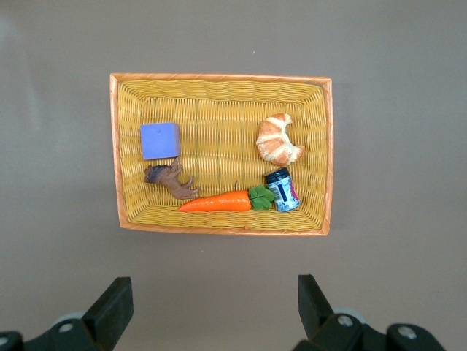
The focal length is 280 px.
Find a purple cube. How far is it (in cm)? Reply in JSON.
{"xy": [160, 140], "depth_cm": 50.5}
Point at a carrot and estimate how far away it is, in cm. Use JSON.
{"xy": [217, 202], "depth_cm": 54.9}
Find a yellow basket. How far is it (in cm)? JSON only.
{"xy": [218, 86], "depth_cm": 50.6}
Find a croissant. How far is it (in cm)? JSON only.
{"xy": [278, 138], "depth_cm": 51.7}
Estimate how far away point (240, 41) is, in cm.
54.5
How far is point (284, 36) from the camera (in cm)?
54.2
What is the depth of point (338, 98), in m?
0.550
